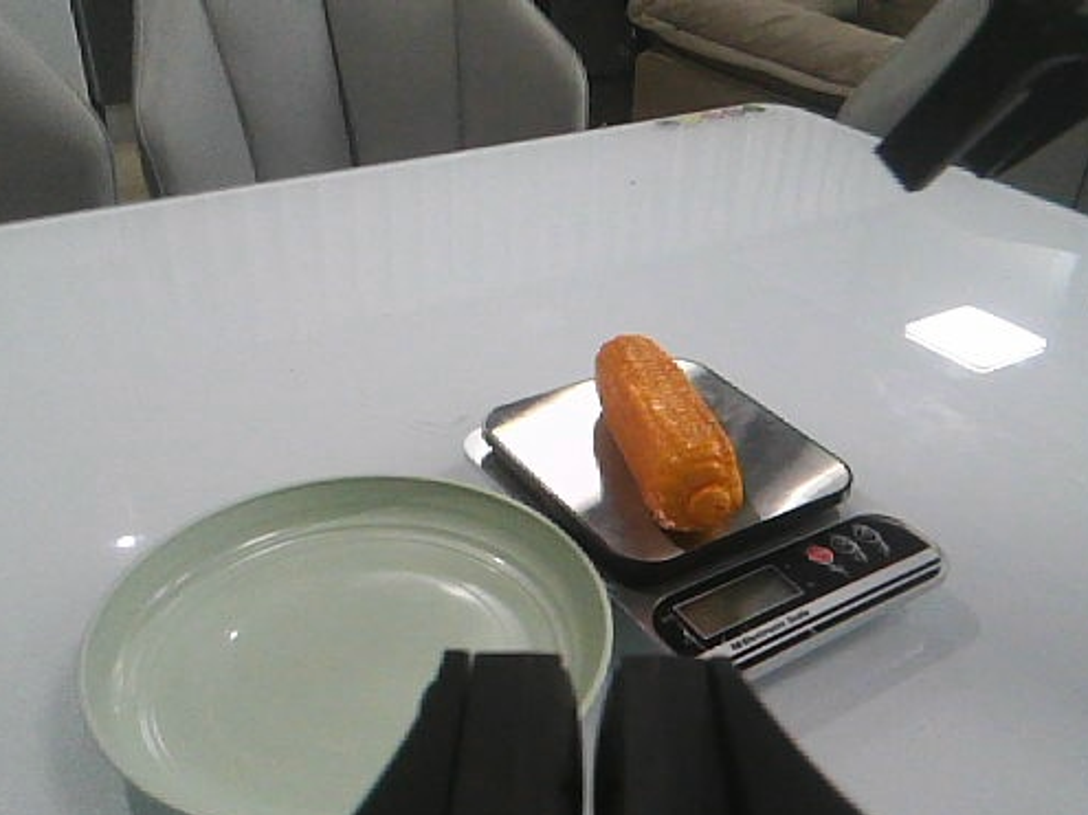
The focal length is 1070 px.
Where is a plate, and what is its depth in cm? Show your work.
Pixel: (260, 660)
Edges: (108, 755), (559, 532)
Size in pixels = sqrt((559 - 108)^2 + (755 - 532)^2) = 503 px
Real size ≈ 19.4 cm
Distance from the camera = focal length * real size / size in pixels = 1070 * 19.4 / 503 = 41.3 cm
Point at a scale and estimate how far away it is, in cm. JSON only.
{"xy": [796, 572], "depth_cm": 46.6}
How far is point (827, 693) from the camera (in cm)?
44.1
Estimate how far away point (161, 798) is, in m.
0.348
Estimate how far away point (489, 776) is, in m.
0.090
